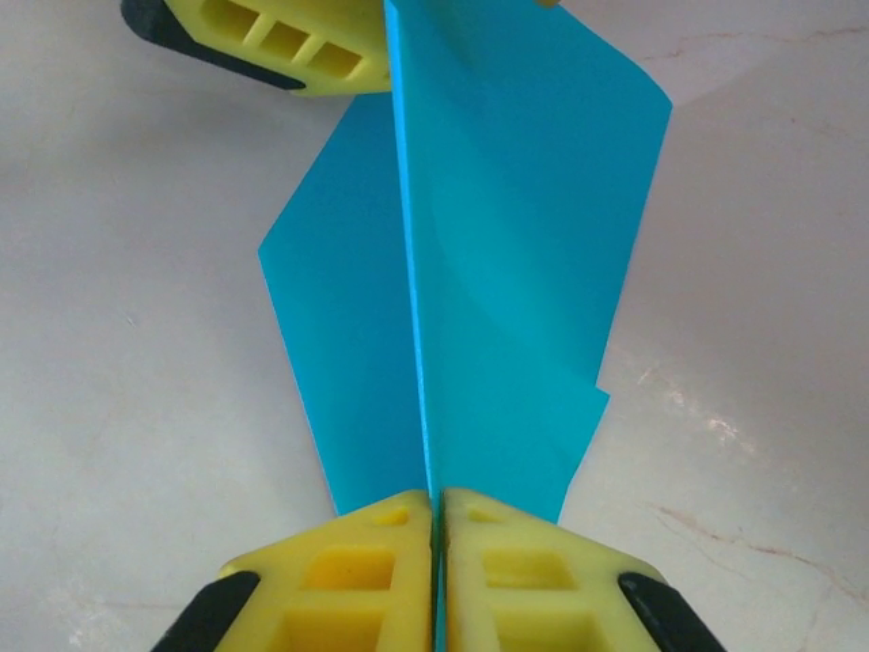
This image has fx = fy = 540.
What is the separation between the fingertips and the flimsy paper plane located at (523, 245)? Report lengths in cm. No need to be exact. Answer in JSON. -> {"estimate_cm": 8}
